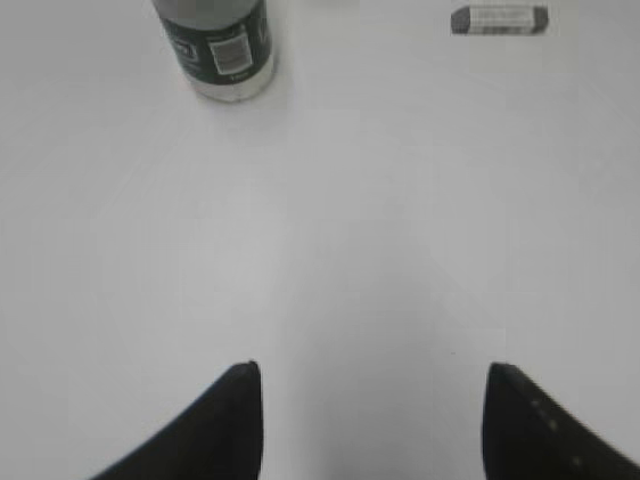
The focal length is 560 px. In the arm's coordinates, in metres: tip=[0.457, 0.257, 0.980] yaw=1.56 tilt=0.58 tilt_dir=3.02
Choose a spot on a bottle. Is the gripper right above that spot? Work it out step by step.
Bottle: pixel (219, 37)
Going straight down, the gripper lands at: (340, 389)
Gap right in the picture ~ -0.068 m
Gap up in the picture ~ 0.182 m
Picture right, in the arm's axes = (cos(yaw), sin(yaw)) = (cos(1.56), sin(1.56)) = (0.011, 1.000)
Picture up, in the arm's axes = (-sin(yaw), cos(yaw)) = (-1.000, 0.011)
Move = gap right * picture right + gap up * picture up = -0.068 * (0.011, 1.000) + 0.182 * (-1.000, 0.011) = (-0.183, -0.066) m
Target = tip + move = (0.457, 0.257) + (-0.183, -0.066) = (0.274, 0.191) m
Length of the move = sqrt((-0.183)**2 + (-0.066)**2) = 0.195 m
Lined up (within 0.02 m)? 0.195 >= 0.02, so no
